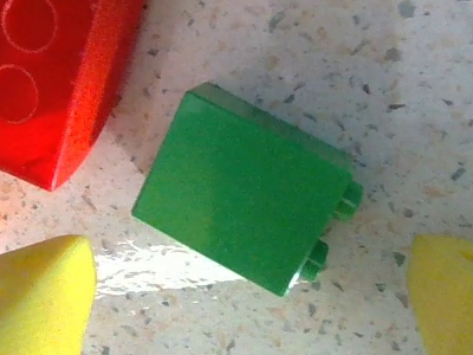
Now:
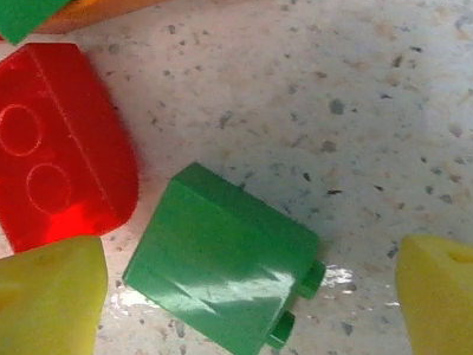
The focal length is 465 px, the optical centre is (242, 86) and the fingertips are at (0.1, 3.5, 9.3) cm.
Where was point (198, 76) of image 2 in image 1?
out of view
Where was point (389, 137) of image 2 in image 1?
[464, 45]
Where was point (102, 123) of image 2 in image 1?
[127, 23]
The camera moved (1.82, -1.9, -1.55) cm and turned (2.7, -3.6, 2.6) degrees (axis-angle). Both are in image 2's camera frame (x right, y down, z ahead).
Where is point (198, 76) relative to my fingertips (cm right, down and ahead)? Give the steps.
Match in image 1: out of view, so can't triangulate
Estimated depth ≈ 12.2 cm
Right of the camera = (x - centre x) × depth / focal length = (198 - 242) × 12.2 / 465 = -1.2 cm
Down from the camera = (y - centre y) × depth / focal length = (76 - 86) × 12.2 / 465 = -0.3 cm
Offset = (right, down, depth) - fingertips = (-1.2, -0.3, 12.2) - (0.1, 3.5, 9.3) = (-1.3, -3.8, 2.9) cm
Between the fingers? no
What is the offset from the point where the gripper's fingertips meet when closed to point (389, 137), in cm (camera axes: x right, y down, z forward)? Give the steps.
Match in image 1: (464, 45)
Lens distortion: small
With the camera's turn undone = (464, 45) rotated by (-2.7, 3.6, -2.6) degrees = (498, 55)
Parallax in x = 498 - 389 = 109 px
Pixels from centre = 498 - 242 = 256 px
Depth = (focal length × move right - pixels from centre × move ahead) / parallax = (465 × 1.82 - 256 × (-1.55)) / 109 = (846.3 - (-396.8)) / 109 = 1243.1 / 109 = 11.4 cm
Right of the camera = (x - centre x) × depth / focal length = (389 - 242) × 11.4 / 465 = 3.6 cm
Down from the camera = (y - centre y) × depth / focal length = (137 - 86) × 11.4 / 465 = 1.3 cm
Offset = (right, down, depth) - fingertips = (3.6, 1.3, 11.4) - (0.1, 3.5, 9.3) = (3.5, -2.2, 2.1) cm
Between the fingers? no
